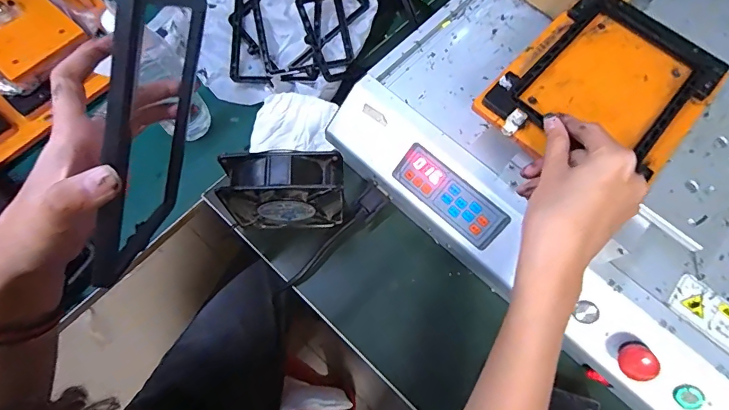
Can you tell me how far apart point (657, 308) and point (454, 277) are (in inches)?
7.47

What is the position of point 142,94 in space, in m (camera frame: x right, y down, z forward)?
(-0.156, -0.078, 0.284)

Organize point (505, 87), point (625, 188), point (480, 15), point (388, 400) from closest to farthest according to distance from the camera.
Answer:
point (625, 188) < point (505, 87) < point (480, 15) < point (388, 400)

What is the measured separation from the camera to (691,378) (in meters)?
0.344

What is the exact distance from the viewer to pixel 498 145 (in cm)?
39.9

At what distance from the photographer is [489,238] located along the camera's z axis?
390 millimetres

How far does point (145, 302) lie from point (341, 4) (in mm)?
1014

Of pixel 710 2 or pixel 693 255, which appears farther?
pixel 710 2

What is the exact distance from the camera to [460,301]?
461mm

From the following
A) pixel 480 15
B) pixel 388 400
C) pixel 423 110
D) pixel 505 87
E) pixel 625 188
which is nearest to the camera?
pixel 625 188

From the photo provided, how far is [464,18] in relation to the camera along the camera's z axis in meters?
0.456

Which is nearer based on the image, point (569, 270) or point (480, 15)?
point (569, 270)

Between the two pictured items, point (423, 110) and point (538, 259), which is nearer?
point (538, 259)

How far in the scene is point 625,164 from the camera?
0.890 ft

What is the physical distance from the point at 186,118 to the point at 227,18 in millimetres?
331

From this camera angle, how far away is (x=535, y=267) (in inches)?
11.00

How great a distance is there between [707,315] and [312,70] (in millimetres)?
483

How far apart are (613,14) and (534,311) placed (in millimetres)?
311

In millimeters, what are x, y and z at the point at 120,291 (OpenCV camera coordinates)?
(-688, 243, 1151)

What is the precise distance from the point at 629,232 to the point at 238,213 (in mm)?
372

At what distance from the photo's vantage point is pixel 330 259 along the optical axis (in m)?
0.473

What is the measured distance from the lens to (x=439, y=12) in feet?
1.498

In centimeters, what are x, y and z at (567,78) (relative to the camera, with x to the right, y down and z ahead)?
(18.3, -11.5, 36.9)
